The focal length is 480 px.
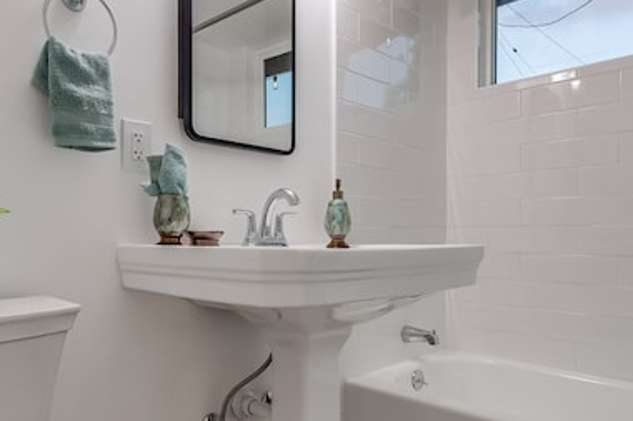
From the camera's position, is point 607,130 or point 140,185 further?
point 607,130

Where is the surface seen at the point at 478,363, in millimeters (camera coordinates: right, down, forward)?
(713, 690, 2155)

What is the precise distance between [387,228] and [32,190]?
54.7 inches

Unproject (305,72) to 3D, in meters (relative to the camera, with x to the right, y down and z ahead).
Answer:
(-0.05, -0.49, 1.77)

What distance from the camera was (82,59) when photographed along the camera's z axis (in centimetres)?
106

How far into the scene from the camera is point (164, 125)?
130 cm

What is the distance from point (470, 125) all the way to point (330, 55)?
875mm

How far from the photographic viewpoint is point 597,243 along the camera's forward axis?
2.03 metres

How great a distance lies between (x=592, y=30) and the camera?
220 cm

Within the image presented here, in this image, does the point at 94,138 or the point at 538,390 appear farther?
the point at 538,390

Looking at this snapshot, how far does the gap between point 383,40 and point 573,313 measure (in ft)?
4.53

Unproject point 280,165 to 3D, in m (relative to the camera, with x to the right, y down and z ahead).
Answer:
(-0.13, -0.15, 1.65)

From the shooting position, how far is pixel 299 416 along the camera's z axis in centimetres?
118

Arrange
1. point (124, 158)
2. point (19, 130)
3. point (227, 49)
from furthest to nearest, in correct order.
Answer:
point (227, 49)
point (124, 158)
point (19, 130)

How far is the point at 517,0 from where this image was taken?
2472mm

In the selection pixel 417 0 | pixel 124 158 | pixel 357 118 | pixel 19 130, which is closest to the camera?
pixel 19 130

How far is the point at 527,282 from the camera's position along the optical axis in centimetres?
218

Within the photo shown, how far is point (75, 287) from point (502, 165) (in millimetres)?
1896

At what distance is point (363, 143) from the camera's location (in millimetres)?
1993

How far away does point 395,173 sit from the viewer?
2.14 metres

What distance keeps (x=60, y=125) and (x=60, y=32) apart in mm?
242

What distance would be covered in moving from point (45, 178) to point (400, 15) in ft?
5.61

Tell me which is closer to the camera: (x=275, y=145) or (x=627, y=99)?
(x=275, y=145)
